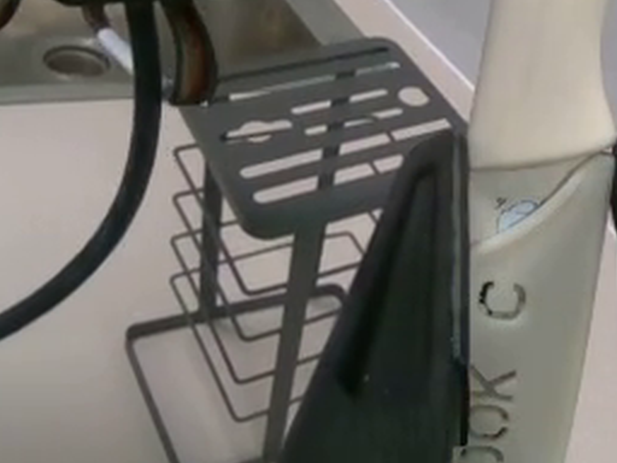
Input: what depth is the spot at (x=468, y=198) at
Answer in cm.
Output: 11.4 cm
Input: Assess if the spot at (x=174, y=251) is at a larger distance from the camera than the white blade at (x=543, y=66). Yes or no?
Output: yes
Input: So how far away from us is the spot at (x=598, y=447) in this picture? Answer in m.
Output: 0.577 m
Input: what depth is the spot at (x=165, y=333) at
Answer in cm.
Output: 58.0 cm
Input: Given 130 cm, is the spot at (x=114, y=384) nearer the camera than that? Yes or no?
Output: yes
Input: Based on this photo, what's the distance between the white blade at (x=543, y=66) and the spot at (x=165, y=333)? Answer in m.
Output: 0.497 m
